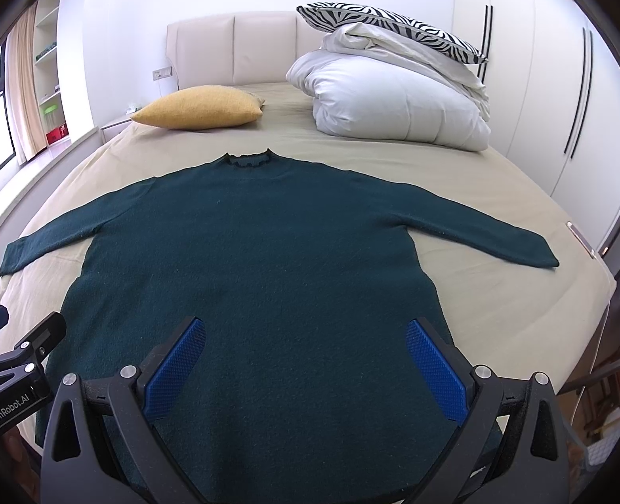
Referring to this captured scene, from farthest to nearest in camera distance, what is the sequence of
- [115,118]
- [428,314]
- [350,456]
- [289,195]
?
[115,118], [289,195], [428,314], [350,456]

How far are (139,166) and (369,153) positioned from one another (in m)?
0.606

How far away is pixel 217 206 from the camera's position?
383 mm

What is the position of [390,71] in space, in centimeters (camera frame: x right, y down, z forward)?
(25.8, -57.1, 59.1)

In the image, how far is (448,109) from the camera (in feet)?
2.087

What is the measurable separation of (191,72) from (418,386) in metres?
2.387

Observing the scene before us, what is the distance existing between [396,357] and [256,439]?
0.158 metres

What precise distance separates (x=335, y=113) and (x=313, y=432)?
737 millimetres

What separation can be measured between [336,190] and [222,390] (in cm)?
37.8

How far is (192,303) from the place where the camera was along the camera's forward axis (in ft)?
0.841

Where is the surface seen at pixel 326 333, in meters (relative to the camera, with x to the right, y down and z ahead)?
(0.017, 0.084, 0.244)

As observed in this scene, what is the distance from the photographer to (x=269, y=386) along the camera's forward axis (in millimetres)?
200

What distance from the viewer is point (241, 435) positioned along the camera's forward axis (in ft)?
0.533

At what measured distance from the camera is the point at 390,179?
1.665ft

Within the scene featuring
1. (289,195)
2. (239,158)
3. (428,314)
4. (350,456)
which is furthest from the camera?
(239,158)

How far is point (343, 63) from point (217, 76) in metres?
1.580

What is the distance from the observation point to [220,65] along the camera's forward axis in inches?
58.88

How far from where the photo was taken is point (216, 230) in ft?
1.125

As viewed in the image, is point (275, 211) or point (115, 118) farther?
point (115, 118)

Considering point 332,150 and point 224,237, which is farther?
point 332,150

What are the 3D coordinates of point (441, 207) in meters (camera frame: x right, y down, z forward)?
(0.269, -0.091, 0.446)

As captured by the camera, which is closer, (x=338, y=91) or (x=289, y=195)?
(x=289, y=195)

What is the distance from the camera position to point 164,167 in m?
0.489
